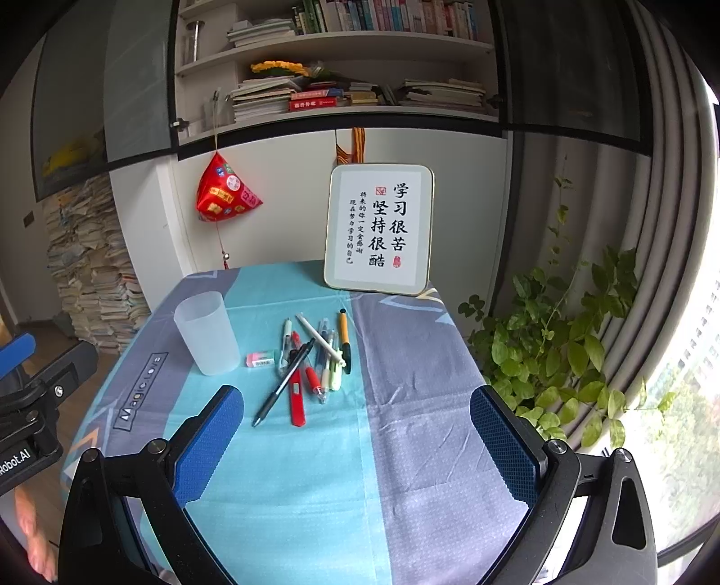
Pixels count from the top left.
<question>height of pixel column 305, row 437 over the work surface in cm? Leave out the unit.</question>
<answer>0.0</answer>
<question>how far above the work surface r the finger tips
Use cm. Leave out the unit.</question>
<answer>15.7</answer>
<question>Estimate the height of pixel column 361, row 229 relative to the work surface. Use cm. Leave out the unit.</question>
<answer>10.4</answer>
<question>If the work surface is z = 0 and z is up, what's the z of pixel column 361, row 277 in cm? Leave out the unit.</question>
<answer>2.5</answer>
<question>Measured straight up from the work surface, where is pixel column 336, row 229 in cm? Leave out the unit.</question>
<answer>10.3</answer>
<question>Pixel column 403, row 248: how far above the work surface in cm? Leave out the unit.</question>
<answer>7.6</answer>
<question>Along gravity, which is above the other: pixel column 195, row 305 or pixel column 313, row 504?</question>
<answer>pixel column 195, row 305</answer>
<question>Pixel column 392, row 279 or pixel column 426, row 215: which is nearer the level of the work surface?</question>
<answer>pixel column 392, row 279</answer>
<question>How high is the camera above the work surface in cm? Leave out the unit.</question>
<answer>25.9</answer>
